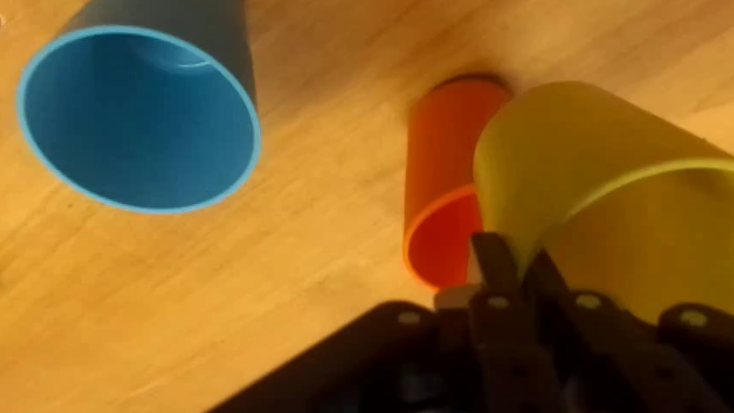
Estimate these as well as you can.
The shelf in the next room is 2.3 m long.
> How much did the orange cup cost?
The photo doesn't show what the orange cup cost.
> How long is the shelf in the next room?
The shelf in the next room is 2.3 m long.
> Let me know whether the yellow cup at (567, 138) is farther from the camera than 0.21 m. Return a boolean.
False
> depth check: the point at (181, 251) beyond the point at (196, 151)? Return a boolean.
True
> What is the distance between the camera and the red-orange cup at (444, 138), in m? A rough figure will do.
0.26 m
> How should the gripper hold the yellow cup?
Gently, without squeezing hard
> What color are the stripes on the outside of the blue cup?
No stripes are visible; it looks plain
